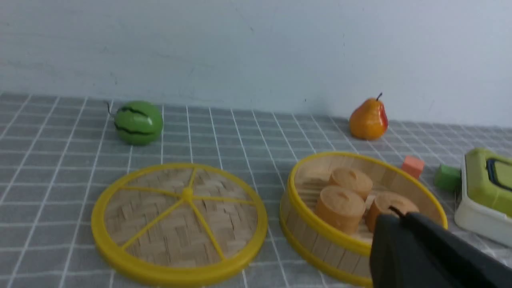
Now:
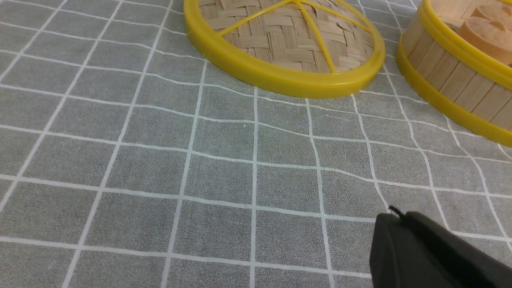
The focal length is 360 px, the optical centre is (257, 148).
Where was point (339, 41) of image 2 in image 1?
[227, 226]
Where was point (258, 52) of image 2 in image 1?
[157, 258]
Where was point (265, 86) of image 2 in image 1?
[166, 285]
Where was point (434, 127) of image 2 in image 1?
[311, 287]
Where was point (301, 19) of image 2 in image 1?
[192, 216]
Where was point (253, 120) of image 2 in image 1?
out of view
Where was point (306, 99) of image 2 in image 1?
[203, 286]
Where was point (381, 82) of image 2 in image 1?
[267, 249]
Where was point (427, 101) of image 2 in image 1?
[305, 259]
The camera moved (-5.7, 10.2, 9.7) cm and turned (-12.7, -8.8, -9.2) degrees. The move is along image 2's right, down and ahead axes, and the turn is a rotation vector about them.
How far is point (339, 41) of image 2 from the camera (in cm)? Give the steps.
Match in image 1: (227, 226)
Lens distortion: small
Without the rotation = (227, 226) rotated by (12.7, 8.8, 9.2) degrees = (277, 144)
Parallax in y = 144 − 41 = 103 px
Pixels from centre = 144 − 148 = -4 px
Depth = (focal length × move down − pixels from centre × move ahead) ÷ parallax = (360 × 10.2 − (-4) × 9.7) ÷ 103 = (3672 − (-38.8)) ÷ 103 = 3710.8 ÷ 103 = 36.0 cm
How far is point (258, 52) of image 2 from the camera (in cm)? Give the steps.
Match in image 1: (157, 258)
Lens distortion: small
Without the rotation = (157, 258) rotated by (12.7, 8.8, 9.2) degrees = (208, 161)
Parallax in y = 161 − 52 = 109 px
Pixels from centre = 161 − 148 = 13 px
Depth = (focal length × move down − pixels from centre × move ahead) ÷ parallax = (360 × 10.2 − 13 × 9.7) ÷ 109 = (3672 − 126.1) ÷ 109 = 3545.9 ÷ 109 = 32.5 cm
